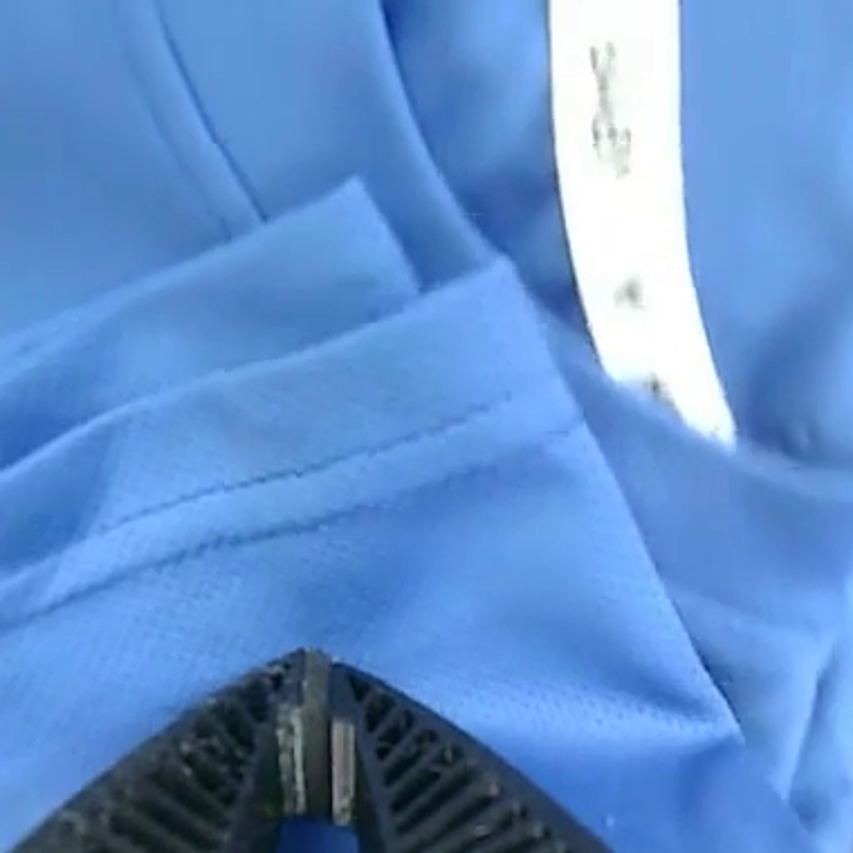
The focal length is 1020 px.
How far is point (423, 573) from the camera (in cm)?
12.5
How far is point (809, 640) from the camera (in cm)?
12.4
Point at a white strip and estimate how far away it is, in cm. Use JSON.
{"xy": [627, 225], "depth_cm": 12.1}
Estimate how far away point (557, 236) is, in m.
0.122
